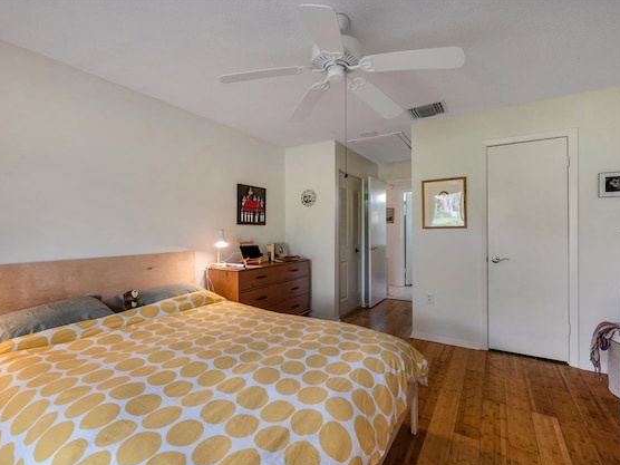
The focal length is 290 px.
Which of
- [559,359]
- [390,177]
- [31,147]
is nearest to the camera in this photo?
[31,147]

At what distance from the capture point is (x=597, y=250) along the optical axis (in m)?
2.58

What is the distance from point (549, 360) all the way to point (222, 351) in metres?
3.05

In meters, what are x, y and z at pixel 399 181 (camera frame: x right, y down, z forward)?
(1.59, -0.91, 5.18)

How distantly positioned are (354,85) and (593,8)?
133 centimetres

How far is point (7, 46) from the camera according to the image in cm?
181

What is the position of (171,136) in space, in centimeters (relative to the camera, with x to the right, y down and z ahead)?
(-134, -92, 275)

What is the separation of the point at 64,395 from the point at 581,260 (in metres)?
3.71

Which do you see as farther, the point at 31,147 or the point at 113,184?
the point at 113,184

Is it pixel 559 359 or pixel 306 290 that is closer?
pixel 559 359

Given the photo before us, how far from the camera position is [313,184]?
4.00m

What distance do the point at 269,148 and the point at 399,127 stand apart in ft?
5.57

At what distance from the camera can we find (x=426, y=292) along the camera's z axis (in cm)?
332

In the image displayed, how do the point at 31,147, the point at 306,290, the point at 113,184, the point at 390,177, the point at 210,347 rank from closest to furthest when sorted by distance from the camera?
the point at 210,347 → the point at 31,147 → the point at 113,184 → the point at 306,290 → the point at 390,177

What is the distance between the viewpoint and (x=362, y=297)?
4.70 m

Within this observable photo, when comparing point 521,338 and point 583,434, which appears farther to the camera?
point 521,338

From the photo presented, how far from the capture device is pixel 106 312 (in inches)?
77.0

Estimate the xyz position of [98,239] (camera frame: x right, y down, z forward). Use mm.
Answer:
(-1662, 54, 2227)

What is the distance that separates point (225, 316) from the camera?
7.02ft

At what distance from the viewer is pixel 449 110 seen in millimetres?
2970

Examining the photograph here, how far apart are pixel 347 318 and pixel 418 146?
243cm

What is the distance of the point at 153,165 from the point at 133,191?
308 mm

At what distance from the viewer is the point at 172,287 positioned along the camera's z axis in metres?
2.48
